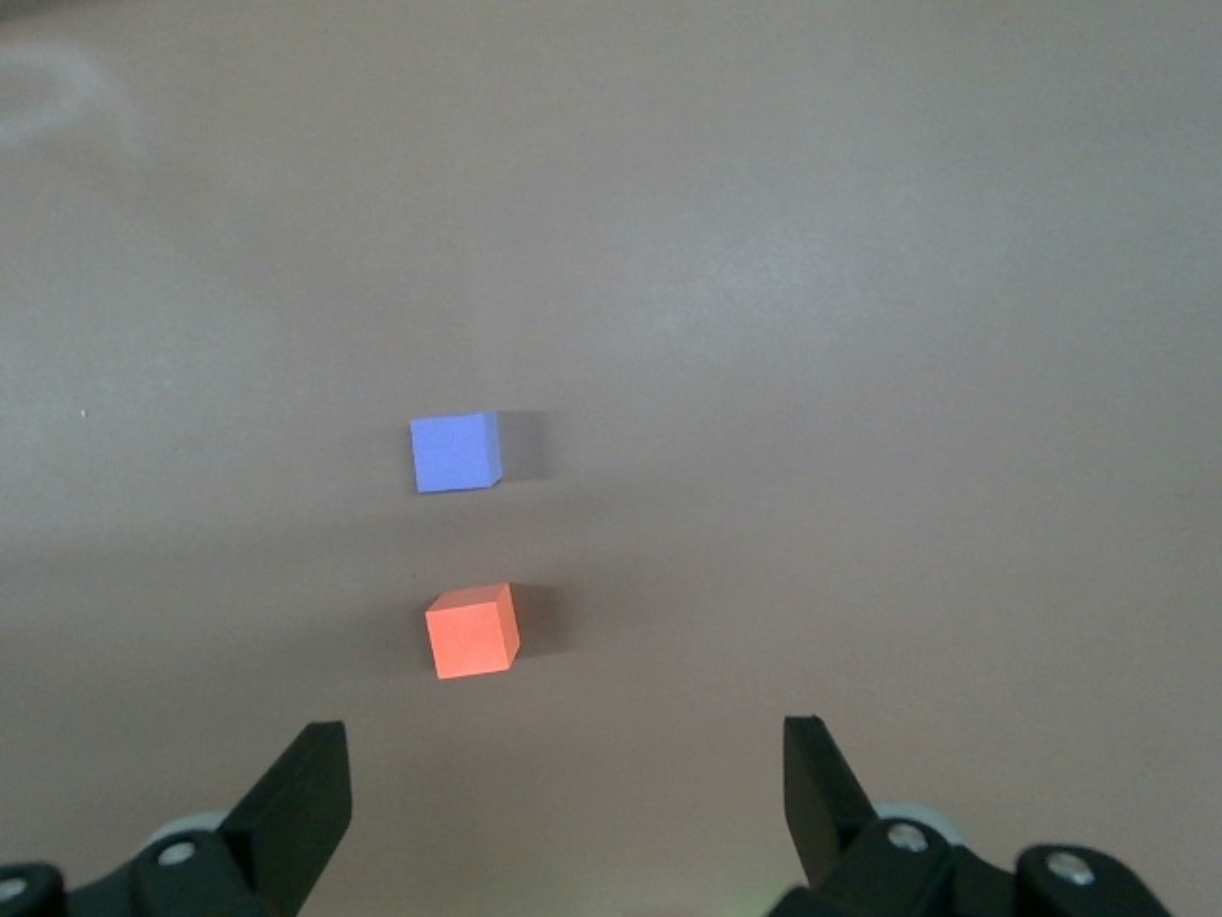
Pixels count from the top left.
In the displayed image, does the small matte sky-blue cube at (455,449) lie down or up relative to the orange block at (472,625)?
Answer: up
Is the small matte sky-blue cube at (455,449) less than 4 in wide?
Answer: yes
